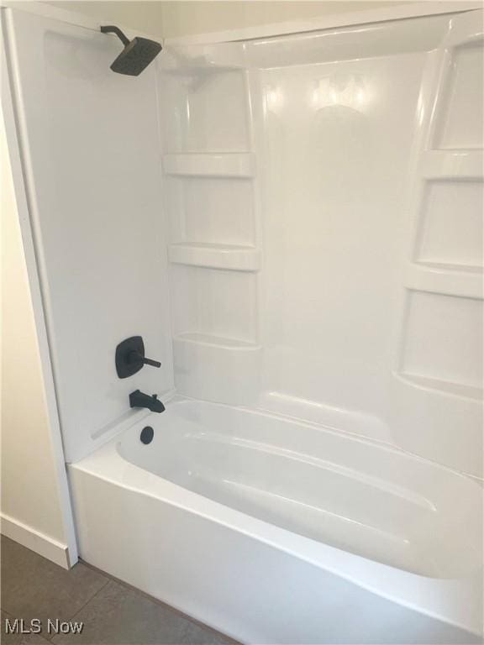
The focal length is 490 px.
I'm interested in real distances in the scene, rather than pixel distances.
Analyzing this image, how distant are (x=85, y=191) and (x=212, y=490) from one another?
1.19m

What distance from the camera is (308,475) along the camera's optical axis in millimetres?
1824

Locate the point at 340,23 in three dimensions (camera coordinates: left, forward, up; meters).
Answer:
(-0.28, 1.40, 0.85)

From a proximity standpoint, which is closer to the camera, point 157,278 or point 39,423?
point 39,423

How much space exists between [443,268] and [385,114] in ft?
1.62

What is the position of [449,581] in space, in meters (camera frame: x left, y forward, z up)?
(-0.49, 1.16, -0.61)

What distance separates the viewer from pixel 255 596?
52.5 inches

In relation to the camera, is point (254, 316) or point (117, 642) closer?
point (117, 642)

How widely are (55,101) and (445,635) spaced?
1632mm

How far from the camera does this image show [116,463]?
158 centimetres

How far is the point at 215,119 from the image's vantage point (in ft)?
5.55

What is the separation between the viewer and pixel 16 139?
127 centimetres

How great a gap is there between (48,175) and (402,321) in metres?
1.15

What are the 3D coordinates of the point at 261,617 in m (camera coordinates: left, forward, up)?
(-0.05, 1.35, -0.81)

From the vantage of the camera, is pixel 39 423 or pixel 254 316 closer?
pixel 39 423

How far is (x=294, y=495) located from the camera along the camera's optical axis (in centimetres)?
184

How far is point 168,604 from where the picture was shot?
1.54m

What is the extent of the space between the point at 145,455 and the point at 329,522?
2.32 feet

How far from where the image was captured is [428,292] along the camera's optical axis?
1.52 meters

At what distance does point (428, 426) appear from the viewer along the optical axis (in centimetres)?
160

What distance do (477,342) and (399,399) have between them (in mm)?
313
